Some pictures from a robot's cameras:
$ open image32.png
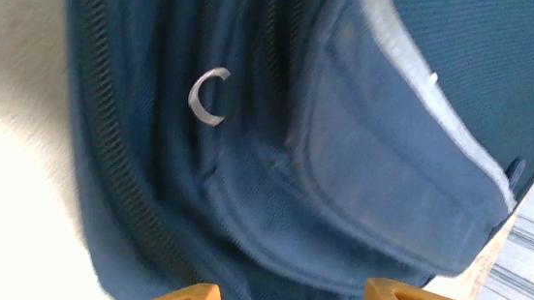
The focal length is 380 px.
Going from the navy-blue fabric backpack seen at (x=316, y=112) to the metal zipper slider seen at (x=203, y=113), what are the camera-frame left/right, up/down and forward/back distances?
28 millimetres to the left / 0 millimetres down / 2 millimetres back.
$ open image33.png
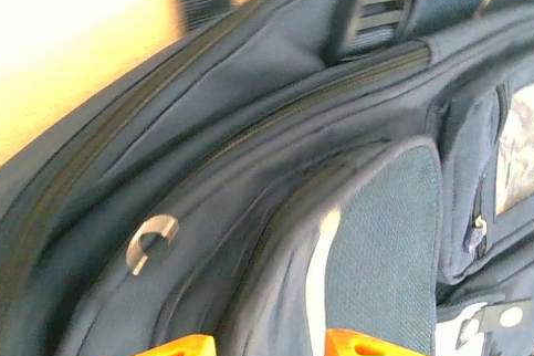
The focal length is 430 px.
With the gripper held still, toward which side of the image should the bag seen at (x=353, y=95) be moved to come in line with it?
Left.
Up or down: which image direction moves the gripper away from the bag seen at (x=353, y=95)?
Down.
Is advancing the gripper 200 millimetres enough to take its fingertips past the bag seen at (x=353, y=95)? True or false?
True.
